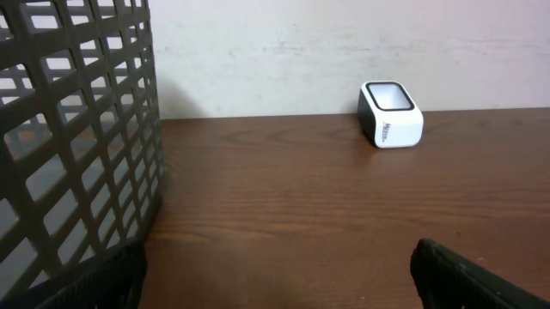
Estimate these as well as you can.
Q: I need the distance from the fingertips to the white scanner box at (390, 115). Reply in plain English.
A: The white scanner box at (390, 115) is located 17.4 inches from the end effector's fingertips.
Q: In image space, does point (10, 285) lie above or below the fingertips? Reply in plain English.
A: Point (10, 285) appears below the fingertips in the picture.
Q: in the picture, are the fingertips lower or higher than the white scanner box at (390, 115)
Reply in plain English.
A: In the picture, the fingertips appear lower than the white scanner box at (390, 115).
